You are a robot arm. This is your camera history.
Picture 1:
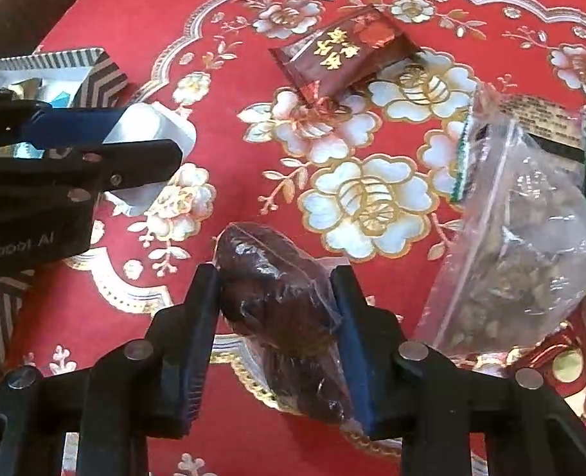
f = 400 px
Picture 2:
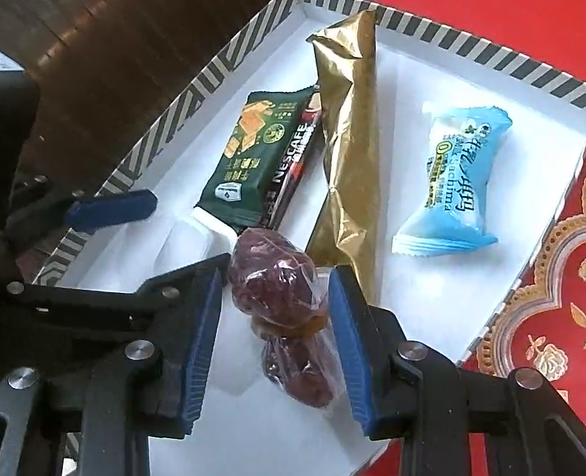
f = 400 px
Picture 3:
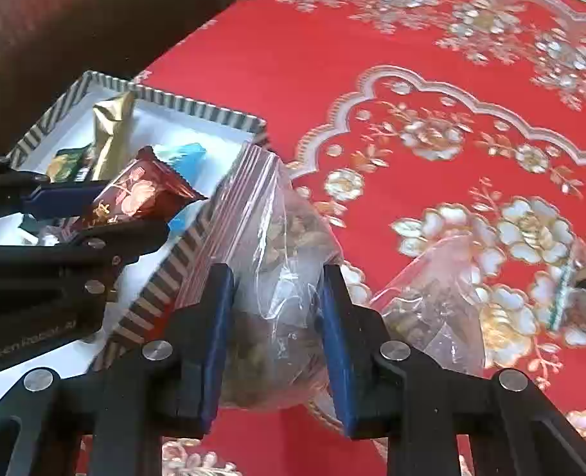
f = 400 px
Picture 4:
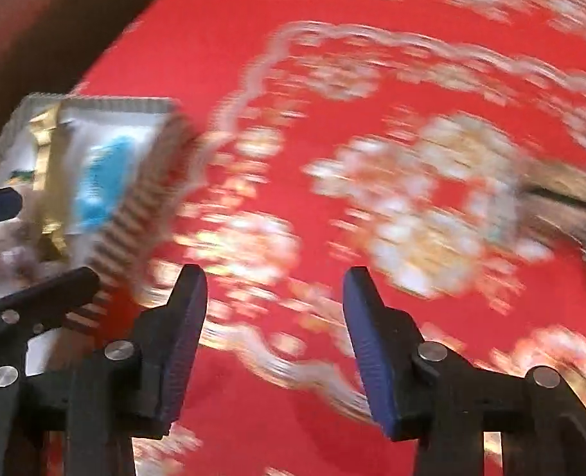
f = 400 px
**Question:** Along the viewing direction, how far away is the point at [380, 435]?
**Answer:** 0.19 meters

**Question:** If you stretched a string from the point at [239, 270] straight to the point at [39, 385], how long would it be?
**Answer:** 0.17 meters

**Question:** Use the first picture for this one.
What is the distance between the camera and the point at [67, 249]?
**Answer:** 0.10 meters

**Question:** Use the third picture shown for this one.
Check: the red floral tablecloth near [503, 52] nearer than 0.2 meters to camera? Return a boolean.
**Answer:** false

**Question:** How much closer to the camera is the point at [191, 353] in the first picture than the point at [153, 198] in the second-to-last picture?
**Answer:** 0.09 meters

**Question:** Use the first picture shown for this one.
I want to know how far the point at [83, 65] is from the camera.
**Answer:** 0.25 meters

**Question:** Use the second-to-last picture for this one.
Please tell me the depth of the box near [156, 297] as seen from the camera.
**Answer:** 0.24 meters

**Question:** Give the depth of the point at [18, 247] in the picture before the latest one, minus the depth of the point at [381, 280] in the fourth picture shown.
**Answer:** -0.10 meters

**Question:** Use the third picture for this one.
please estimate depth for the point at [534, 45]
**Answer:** 0.33 meters

